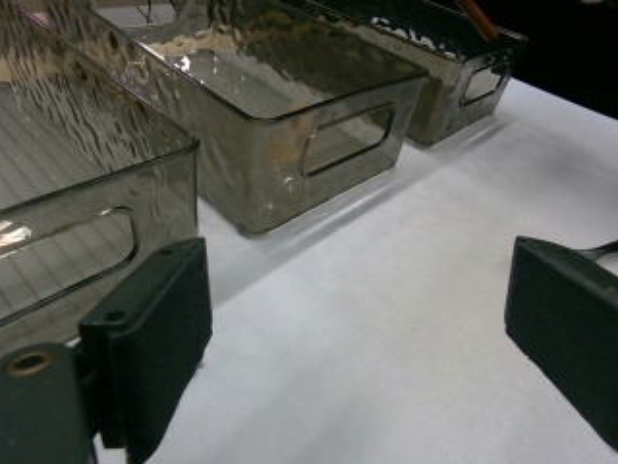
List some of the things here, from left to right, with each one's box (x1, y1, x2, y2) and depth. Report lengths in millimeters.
clear gray plastic bin: [46, 0, 425, 234], 369 mm
clear gray plastic bin: [276, 0, 527, 145], 336 mm

